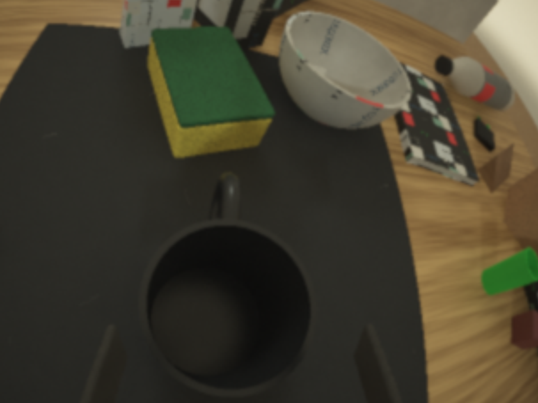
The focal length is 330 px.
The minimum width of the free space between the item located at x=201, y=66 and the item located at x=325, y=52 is 1.2 inches.
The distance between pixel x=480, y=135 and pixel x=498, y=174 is 2.8 inches.
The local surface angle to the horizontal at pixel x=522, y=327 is 90°.
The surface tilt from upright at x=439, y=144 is 90°.
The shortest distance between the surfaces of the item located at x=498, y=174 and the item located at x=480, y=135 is 0.4 inches.
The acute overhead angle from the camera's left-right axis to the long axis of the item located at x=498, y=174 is 30°.
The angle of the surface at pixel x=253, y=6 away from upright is 1°.
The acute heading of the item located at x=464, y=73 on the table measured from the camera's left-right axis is 8°.
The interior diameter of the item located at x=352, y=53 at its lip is 4.7 inches.
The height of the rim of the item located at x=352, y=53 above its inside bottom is 2.4 inches.
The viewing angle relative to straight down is 34°.
